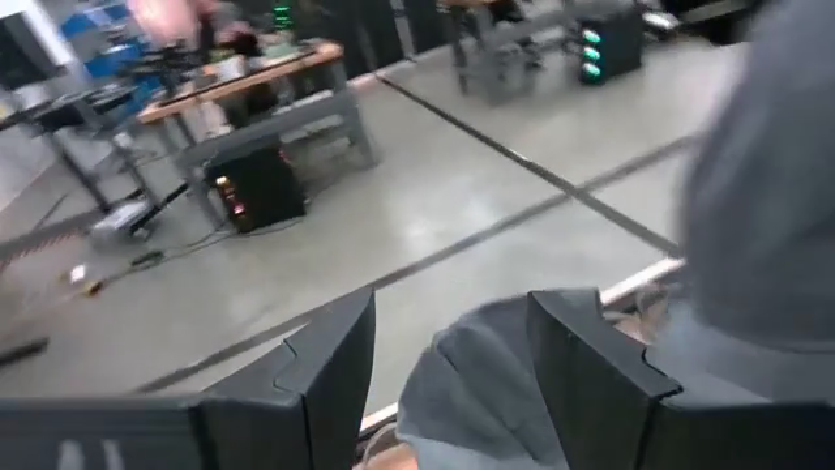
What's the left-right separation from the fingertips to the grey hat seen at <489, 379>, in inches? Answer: 1.8 to the right
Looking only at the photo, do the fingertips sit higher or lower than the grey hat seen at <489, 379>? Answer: higher
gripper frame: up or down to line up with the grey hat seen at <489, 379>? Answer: down
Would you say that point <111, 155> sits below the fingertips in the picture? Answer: no
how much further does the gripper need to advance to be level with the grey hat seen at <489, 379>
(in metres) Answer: 0.192
